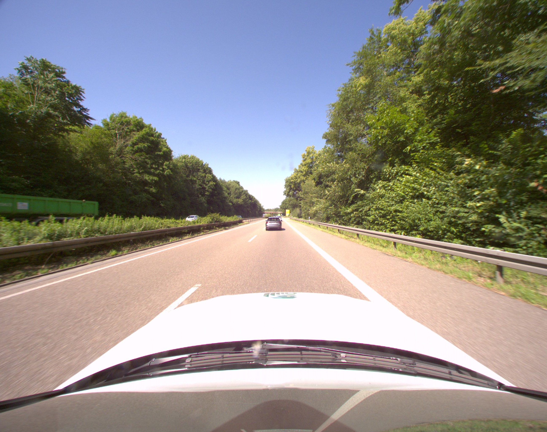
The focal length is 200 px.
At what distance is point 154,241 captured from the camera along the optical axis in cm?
1160

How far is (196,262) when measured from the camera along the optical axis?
696 cm

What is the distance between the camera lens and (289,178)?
51.7m

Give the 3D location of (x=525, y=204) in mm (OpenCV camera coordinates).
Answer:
(7111, -302, 5865)

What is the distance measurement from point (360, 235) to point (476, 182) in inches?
291

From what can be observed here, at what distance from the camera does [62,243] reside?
258 inches

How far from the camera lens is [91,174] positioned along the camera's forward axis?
25.0m

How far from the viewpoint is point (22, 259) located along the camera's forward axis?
5844 mm

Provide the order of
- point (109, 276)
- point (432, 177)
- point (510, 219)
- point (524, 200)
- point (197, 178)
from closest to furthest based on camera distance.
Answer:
1. point (109, 276)
2. point (510, 219)
3. point (524, 200)
4. point (432, 177)
5. point (197, 178)

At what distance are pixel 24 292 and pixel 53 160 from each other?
87.3ft

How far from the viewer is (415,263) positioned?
6216 millimetres

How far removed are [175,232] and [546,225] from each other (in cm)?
1628

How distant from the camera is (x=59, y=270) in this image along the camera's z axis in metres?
6.01

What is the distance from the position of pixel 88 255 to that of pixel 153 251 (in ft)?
7.16

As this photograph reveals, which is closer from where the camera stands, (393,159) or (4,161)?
(393,159)

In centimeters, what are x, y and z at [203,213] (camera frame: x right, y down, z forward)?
(-2282, -52, 6306)

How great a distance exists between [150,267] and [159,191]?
4501cm

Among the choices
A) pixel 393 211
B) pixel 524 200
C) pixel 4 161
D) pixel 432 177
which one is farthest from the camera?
pixel 4 161

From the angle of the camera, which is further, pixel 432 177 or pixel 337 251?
pixel 432 177

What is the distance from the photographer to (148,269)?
20.2 ft

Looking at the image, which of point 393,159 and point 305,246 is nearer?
point 305,246

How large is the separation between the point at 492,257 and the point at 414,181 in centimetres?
631

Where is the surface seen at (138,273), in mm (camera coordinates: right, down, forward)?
(-3843, 1601, 5663)
